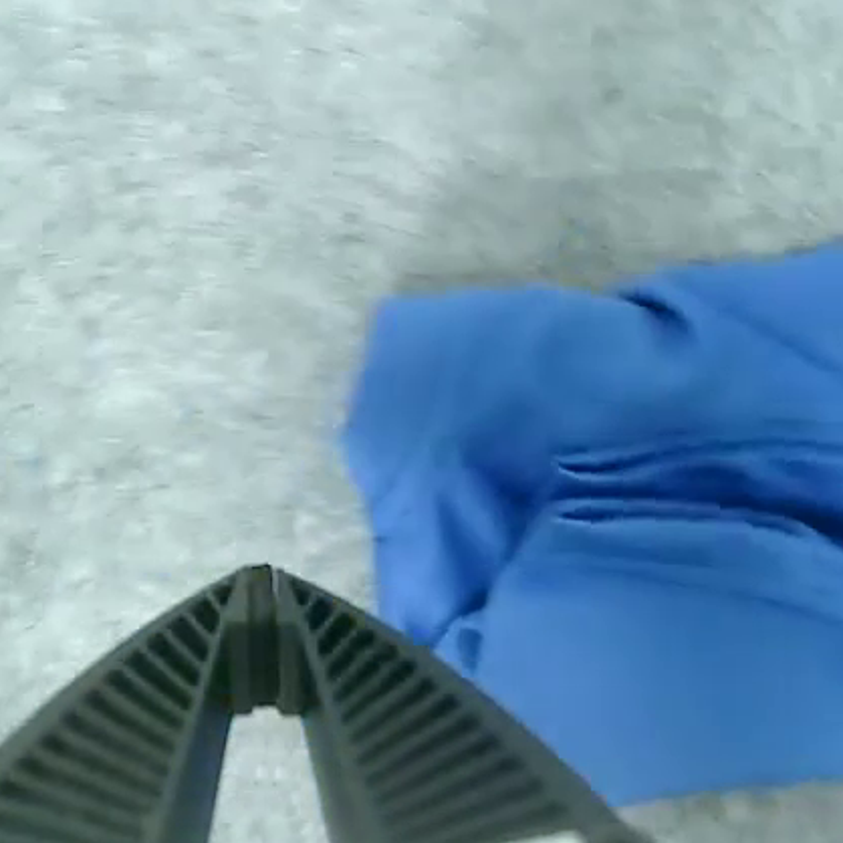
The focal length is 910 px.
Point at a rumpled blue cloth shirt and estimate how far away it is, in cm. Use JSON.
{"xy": [694, 539], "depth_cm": 21.0}
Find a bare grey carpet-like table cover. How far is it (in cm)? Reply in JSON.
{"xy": [51, 257], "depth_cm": 24.7}
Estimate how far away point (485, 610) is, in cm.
21.0
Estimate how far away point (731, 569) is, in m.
0.21
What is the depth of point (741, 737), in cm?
20.7
